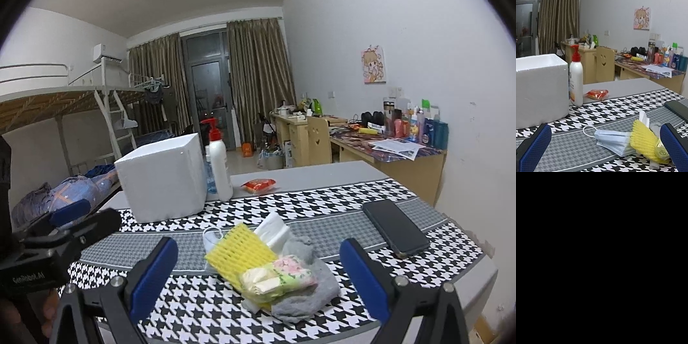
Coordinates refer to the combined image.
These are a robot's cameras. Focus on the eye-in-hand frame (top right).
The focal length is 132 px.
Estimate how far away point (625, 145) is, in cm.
22.4
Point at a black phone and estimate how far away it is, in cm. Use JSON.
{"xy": [683, 112], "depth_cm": 40.4}
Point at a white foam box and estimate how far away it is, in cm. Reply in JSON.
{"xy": [534, 91], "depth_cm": 27.7}
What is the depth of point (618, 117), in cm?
39.1
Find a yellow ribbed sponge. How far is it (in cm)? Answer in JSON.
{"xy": [641, 139], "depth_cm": 22.6}
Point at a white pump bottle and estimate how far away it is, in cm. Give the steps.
Position in the image: (576, 78)
Endpoints: (575, 44), (576, 105)
Size in pixels = sqrt((576 - 575)^2 + (105 - 44)^2) = 61 px
Physical size: about 19.6 cm
Depth = focal length * physical size / size in pixels = 132 * 19.6 / 61 = 42.4 cm
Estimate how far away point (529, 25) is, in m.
3.014
